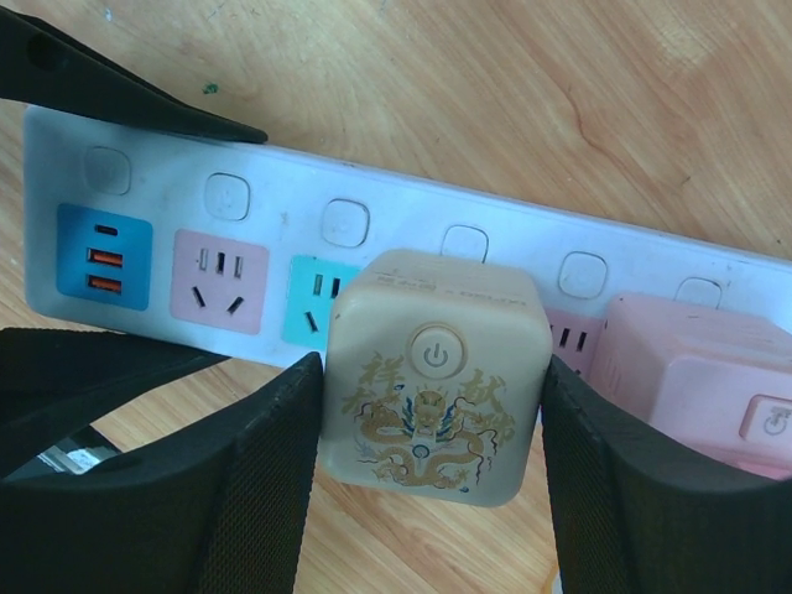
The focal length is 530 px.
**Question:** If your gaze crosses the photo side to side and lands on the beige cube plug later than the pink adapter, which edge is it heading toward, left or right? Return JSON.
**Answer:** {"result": "left"}

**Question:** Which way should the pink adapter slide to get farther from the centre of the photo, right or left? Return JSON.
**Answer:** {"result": "right"}

